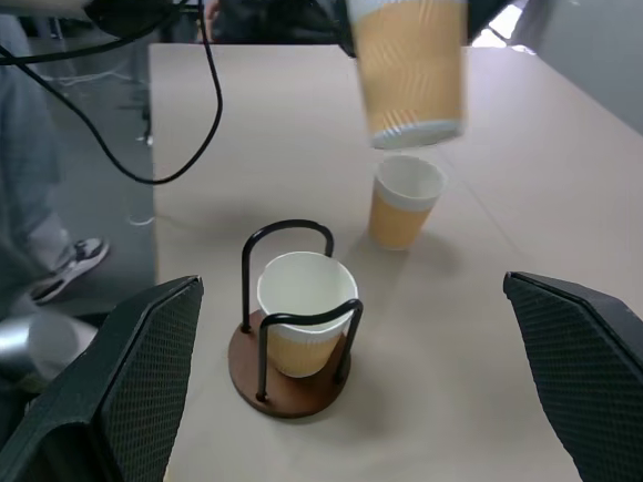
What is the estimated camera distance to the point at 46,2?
32.8cm

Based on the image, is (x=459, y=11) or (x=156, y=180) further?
(x=156, y=180)

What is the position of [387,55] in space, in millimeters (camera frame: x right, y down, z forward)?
(35, -99, 233)

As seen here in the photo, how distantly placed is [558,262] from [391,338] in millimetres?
238

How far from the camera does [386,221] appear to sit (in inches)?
17.51

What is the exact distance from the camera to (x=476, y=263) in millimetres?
485

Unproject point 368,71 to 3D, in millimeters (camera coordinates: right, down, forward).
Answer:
(26, -95, 244)

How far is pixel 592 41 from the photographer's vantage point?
3.028ft

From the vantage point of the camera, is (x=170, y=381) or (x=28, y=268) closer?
(x=170, y=381)

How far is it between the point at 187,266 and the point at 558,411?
0.384 metres

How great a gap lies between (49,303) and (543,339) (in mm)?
1431

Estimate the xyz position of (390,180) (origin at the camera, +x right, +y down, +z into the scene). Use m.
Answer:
(0.073, -0.064, 0.461)

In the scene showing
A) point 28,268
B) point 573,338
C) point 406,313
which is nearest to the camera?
point 573,338

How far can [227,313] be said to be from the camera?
396mm

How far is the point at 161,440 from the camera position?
76mm

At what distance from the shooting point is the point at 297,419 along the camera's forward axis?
13.50 inches

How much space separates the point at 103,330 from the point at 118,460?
0.021m

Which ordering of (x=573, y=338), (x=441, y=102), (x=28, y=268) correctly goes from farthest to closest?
(x=28, y=268) → (x=441, y=102) → (x=573, y=338)

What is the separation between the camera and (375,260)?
1.519ft

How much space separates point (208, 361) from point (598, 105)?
2.777 feet

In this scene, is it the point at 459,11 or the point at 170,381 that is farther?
the point at 459,11

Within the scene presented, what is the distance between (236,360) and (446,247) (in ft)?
0.867

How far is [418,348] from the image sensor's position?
400mm
